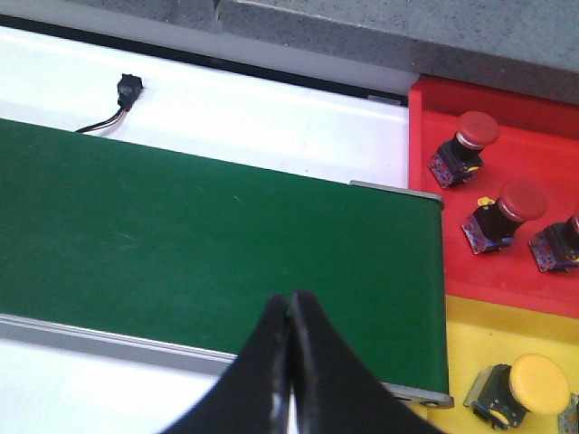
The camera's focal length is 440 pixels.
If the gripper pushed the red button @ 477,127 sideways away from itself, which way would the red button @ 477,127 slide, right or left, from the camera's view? right
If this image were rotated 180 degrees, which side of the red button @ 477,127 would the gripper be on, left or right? right
